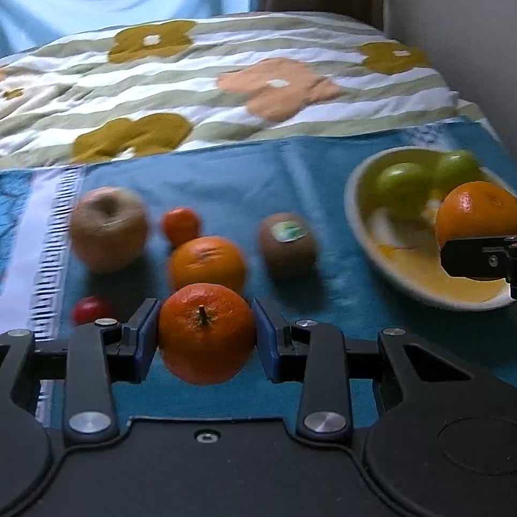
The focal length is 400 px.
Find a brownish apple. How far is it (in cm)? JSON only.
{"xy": [108, 229], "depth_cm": 30.2}
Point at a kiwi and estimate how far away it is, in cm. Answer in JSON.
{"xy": [288, 245], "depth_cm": 30.4}
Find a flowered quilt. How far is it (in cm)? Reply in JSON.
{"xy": [161, 87], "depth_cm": 92.7}
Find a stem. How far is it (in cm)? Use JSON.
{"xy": [203, 314], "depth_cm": 12.2}
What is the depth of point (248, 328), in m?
0.124
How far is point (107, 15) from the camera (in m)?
1.441
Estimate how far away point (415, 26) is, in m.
1.165
